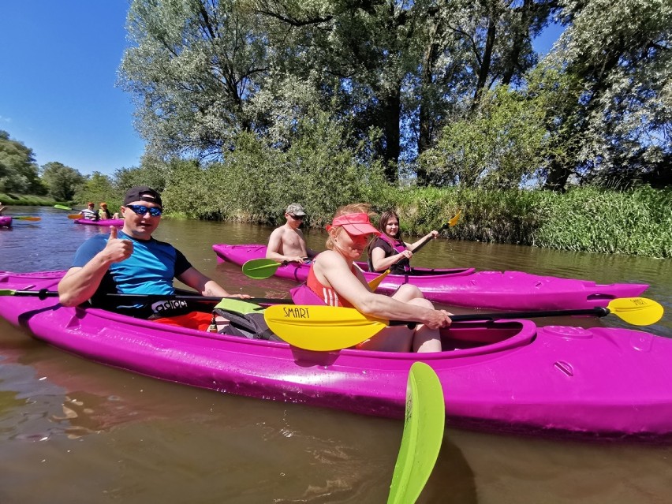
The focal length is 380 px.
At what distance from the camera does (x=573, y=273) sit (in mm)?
7332

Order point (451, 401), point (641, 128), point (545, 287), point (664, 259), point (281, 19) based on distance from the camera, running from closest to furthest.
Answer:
point (451, 401)
point (545, 287)
point (664, 259)
point (641, 128)
point (281, 19)

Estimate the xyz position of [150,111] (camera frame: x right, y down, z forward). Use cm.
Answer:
(-968, -732, 1986)

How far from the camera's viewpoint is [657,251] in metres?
10.3

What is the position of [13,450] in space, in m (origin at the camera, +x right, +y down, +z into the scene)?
(-1.63, 1.01, 1.93)

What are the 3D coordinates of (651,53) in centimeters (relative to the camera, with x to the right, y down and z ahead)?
(1051, -661, 1268)

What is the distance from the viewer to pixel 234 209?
58.1 ft

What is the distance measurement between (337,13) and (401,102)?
4.53 metres

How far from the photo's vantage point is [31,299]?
134 inches

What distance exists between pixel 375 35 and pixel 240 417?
17.8 m

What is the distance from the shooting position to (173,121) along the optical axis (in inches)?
771

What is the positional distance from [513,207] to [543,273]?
5.84 meters

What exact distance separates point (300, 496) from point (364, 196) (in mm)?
13217

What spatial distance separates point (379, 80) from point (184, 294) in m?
15.6

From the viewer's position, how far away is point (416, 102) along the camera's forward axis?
54.9ft

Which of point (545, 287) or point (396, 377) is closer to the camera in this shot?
point (396, 377)

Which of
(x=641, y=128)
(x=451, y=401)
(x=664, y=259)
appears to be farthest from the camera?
(x=641, y=128)

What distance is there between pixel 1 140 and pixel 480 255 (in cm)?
5784

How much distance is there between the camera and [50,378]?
2.68 metres

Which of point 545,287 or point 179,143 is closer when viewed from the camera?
point 545,287

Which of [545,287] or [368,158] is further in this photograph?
[368,158]

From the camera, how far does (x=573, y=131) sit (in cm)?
1366

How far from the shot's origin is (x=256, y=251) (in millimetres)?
7254
